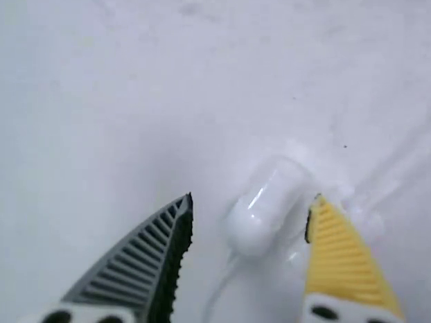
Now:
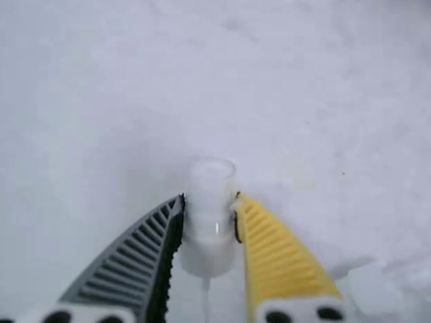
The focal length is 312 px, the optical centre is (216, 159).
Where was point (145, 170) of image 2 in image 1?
[137, 176]
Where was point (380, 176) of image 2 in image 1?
[389, 137]
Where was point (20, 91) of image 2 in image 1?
out of view
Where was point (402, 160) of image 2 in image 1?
[411, 114]
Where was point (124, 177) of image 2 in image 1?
[118, 187]
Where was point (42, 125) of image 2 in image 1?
[27, 148]
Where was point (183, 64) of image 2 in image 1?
[150, 55]
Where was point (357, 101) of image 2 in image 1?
[346, 57]
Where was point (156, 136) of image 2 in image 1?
[140, 138]
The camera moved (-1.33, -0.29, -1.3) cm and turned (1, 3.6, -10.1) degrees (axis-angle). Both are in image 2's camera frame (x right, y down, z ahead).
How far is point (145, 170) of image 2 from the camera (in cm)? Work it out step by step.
In image 1: (137, 176)
Lens distortion: small
With the camera's turn undone = (137, 176) rotated by (-1, -3.6, 10.1) degrees = (114, 166)
Shift in x = 114 - 145 = -31 px
Pixels from centre = 114 - 216 = -102 px
Depth = (focal length × move right - pixels from centre × move ahead) / shift = (312 × (-1.33) - (-102) × (-1.3)) / (-31) = (-414.96 - 132.6) / (-31) = -547.56 / (-31) = 17.7 cm
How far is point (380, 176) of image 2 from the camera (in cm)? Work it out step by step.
In image 1: (389, 137)
Lens distortion: small
With the camera's turn undone = (389, 137) rotated by (-1, -3.6, 10.1) degrees = (365, 171)
Shift in x = 365 - 380 = -15 px
Pixels from centre = 365 - 216 = 149 px
Depth = (focal length × move right - pixels from centre × move ahead) / shift = (312 × (-1.33) - 149 × (-1.3)) / (-15) = (-414.96 - (-193.7)) / (-15) = -221.26 / (-15) = 14.8 cm
